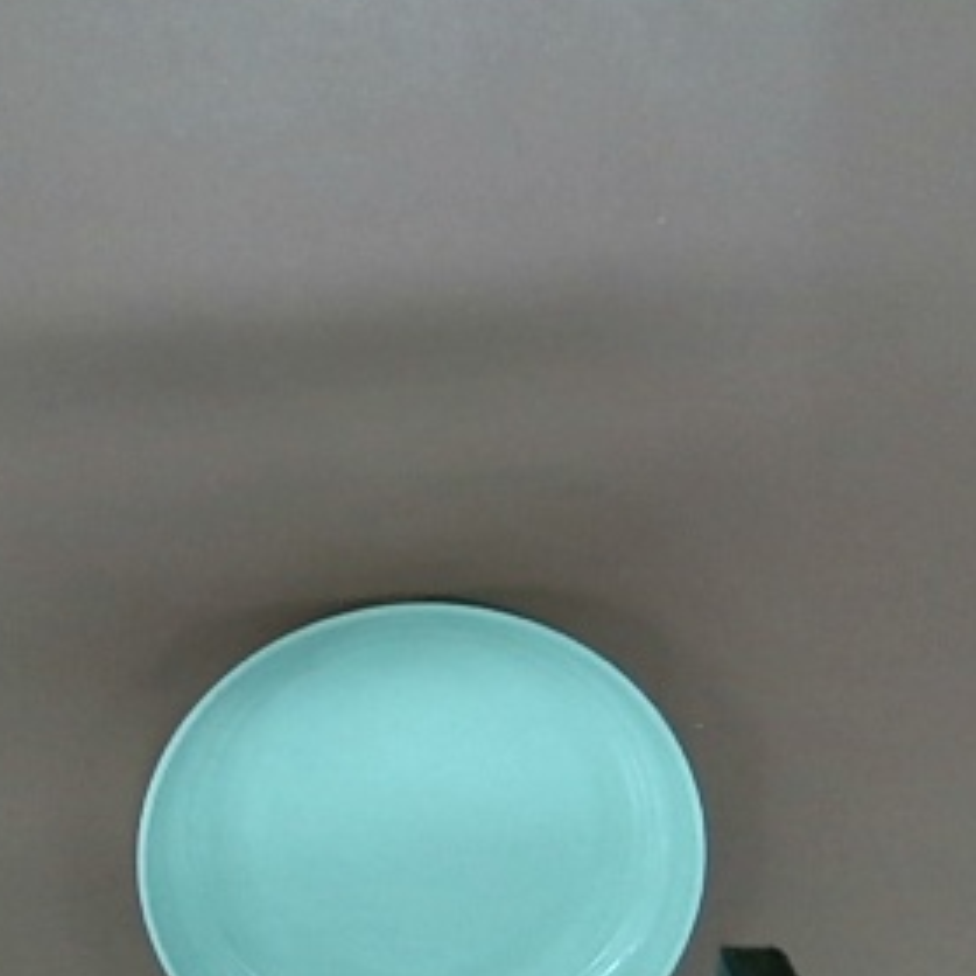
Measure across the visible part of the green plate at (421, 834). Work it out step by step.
True size ≈ 19.6 cm
Edge pixels: (138, 855), (701, 855)
Apparent size = 701 - 138 = 563 px
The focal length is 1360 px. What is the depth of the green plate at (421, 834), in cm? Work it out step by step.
Distance = focal length · true size / apparent size = 1360 · 19.6 / 563 = 47.3 cm
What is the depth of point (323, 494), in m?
0.464
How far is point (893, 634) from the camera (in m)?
0.480
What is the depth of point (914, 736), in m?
0.490
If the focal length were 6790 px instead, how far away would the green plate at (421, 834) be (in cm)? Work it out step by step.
Distance = focal length · true size / apparent size = 6790 · 19.6 / 563 = 236.4 cm
